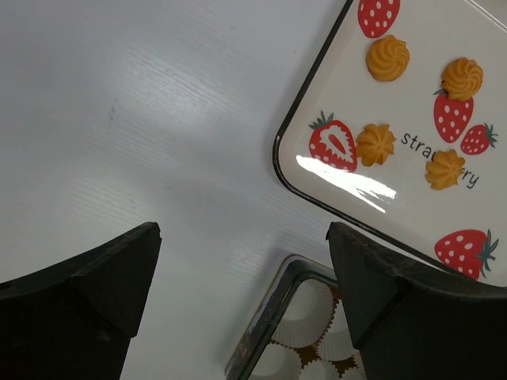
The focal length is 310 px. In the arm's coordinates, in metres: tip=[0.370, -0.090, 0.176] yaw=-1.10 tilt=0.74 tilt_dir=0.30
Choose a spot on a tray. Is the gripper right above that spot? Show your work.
Tray: pixel (440, 226)
Where the gripper would land: (225, 184)
Error right in the picture ~ 0.242 m
Error up in the picture ~ -0.054 m
Picture right, in the arm's axes = (cos(yaw), sin(yaw)) = (cos(-1.10), sin(-1.10)) = (0.454, -0.891)
Picture up, in the arm's axes = (-sin(yaw), cos(yaw)) = (0.891, 0.454)
Move = error right * picture right + error up * picture up = 0.242 * (0.454, -0.891) + (-0.054) * (0.891, 0.454) = (0.062, -0.240) m
Goal = tip + move = (0.370, -0.090) + (0.062, -0.240) = (0.432, -0.330) m
Distance to move = sqrt(0.062**2 + (-0.240)**2) = 0.248 m
Lined up (within 0.02 m)? 0.248 >= 0.02, so no
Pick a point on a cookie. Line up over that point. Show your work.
Cookie: pixel (388, 57)
Where the gripper would land: (225, 184)
Error right in the picture ~ 0.156 m
Error up in the picture ~ 0.121 m
Picture right, in the arm's axes = (cos(yaw), sin(yaw)) = (cos(-1.10), sin(-1.10)) = (0.454, -0.891)
Picture up, in the arm's axes = (-sin(yaw), cos(yaw)) = (0.891, 0.454)
Move = error right * picture right + error up * picture up = 0.156 * (0.454, -0.891) + 0.121 * (0.891, 0.454) = (0.179, -0.084) m
Goal = tip + move = (0.370, -0.090) + (0.179, -0.084) = (0.549, -0.174) m
Distance to move = sqrt(0.179**2 + (-0.084)**2) = 0.198 m
Lined up before the move (within 0.02 m)? 0.198 >= 0.02, so no
